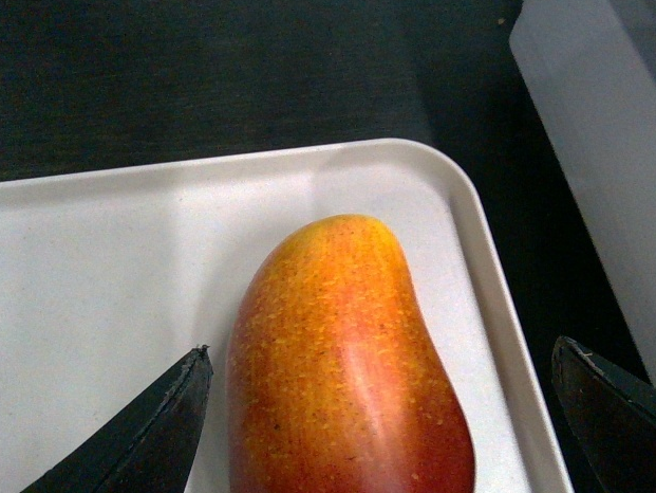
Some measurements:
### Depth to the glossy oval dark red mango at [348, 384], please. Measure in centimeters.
10 cm, roughly.

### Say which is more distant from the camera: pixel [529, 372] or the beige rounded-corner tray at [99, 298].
Probably the beige rounded-corner tray at [99, 298].

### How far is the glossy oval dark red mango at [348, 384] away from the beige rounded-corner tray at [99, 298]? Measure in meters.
approx 0.12 m

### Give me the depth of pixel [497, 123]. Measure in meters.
0.20 m.

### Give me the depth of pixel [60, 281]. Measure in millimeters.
Close to 171 mm.

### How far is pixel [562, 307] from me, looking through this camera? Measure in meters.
0.16 m, roughly.

